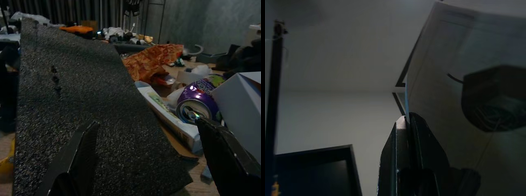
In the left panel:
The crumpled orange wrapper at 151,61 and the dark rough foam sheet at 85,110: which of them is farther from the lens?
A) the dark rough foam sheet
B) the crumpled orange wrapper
B
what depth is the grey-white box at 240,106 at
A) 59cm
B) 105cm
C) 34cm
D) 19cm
D
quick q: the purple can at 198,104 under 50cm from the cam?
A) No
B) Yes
B
